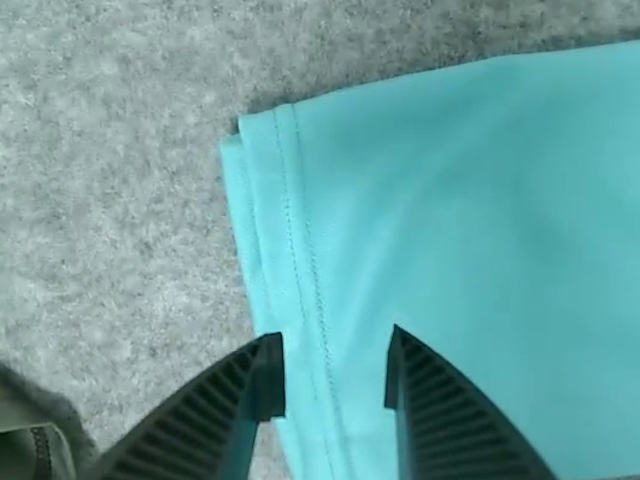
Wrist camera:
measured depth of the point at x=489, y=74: 18.3 centimetres.
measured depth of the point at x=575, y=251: 19.1 centimetres.
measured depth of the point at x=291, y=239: 19.3 centimetres.
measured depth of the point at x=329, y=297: 19.7 centimetres.
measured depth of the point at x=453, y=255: 19.3 centimetres.
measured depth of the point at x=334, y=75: 18.5 centimetres.
